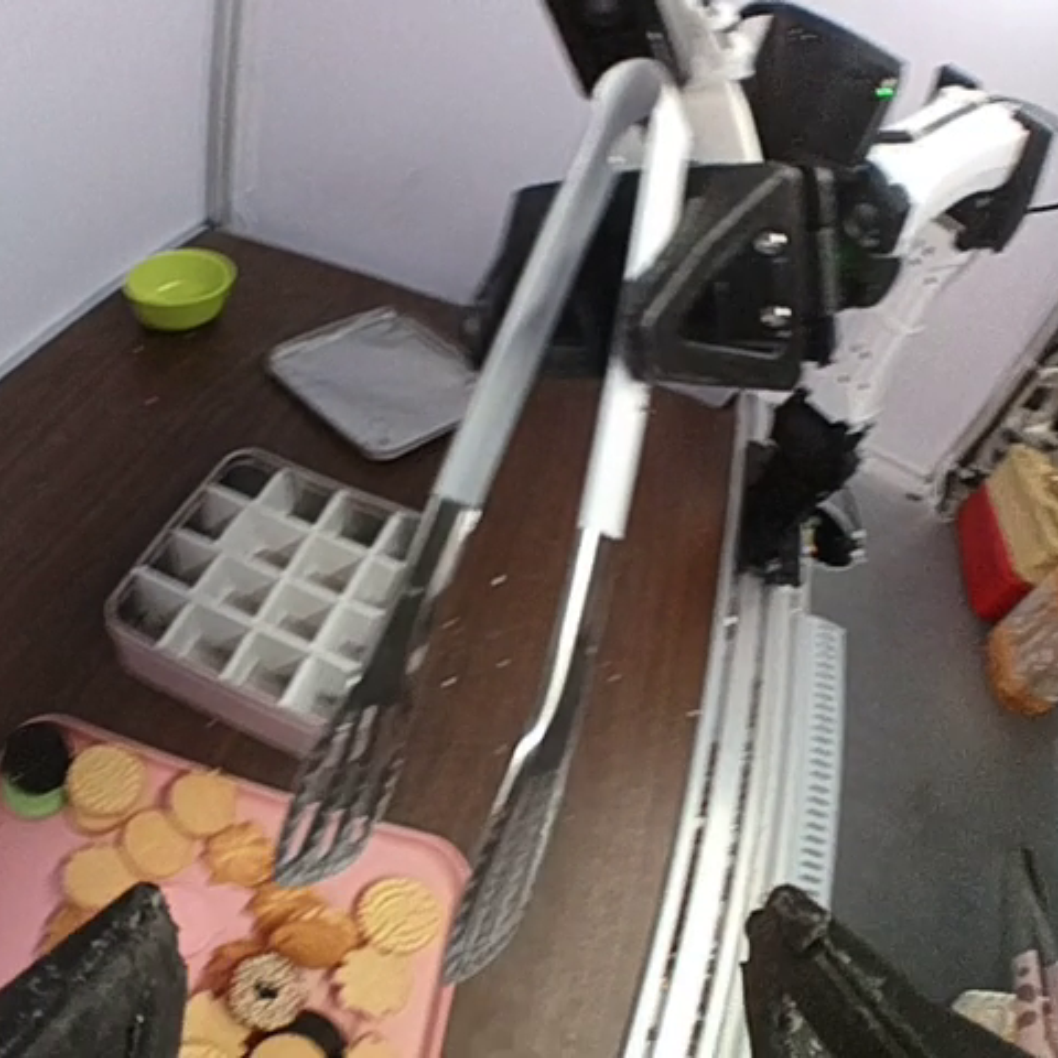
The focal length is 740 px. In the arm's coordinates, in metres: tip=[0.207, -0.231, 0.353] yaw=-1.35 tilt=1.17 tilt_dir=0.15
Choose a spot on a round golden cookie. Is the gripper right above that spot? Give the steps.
Round golden cookie: at (397, 913)
Spot straight below the gripper: (353, 1057)
Error right in the image ≈ 0.019 m
Error up in the image ≈ 0.087 m
Image right, in the arm's axes = (cos(yaw), sin(yaw)) = (cos(-1.35), sin(-1.35)) = (0.219, -0.976)
Image up, in the arm's axes = (-sin(yaw), cos(yaw)) = (0.976, 0.219)
Move = error right × image right + error up × image up = 0.019 × (0.219, -0.976) + 0.087 × (0.976, 0.219) = (0.089, 0.001) m
Target = tip + move = (0.207, -0.231) + (0.089, 0.001) = (0.296, -0.230) m
Distance to move = √(0.089² + 0.001²) = 0.089 m
Lined up (within 0.02 m)? 0.089 ≥ 0.02, so no
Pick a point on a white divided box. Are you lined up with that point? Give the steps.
White divided box: at (250, 611)
Spot straight below the gripper: (353, 1057)
Error right in the image ≈ -0.094 m
Error up in the image ≈ 0.270 m
Image right, in the arm's axes = (cos(yaw), sin(yaw)) = (cos(-1.35), sin(-1.35)) = (0.219, -0.976)
Image up, in the arm's axes = (-sin(yaw), cos(yaw)) = (0.976, 0.219)
Move = error right × image right + error up × image up = -0.094 × (0.219, -0.976) + 0.270 × (0.976, 0.219) = (0.243, 0.151) m
Target = tip + move = (0.207, -0.231) + (0.243, 0.151) = (0.450, -0.080) m
Distance to move = √(0.243² + 0.151²) = 0.286 m
Lined up (within 0.02 m)? 0.286 ≥ 0.02, so no
